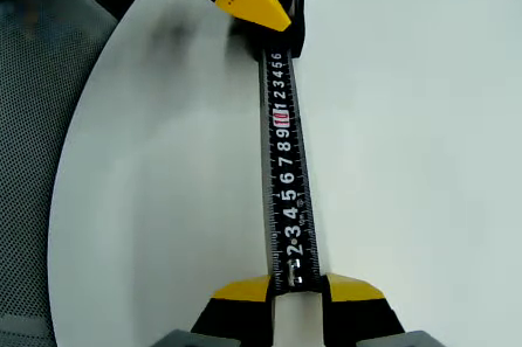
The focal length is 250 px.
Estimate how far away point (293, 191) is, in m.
0.127
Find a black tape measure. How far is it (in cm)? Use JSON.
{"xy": [289, 222], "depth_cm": 12.0}
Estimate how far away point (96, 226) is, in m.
0.136
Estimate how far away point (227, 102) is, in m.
0.173
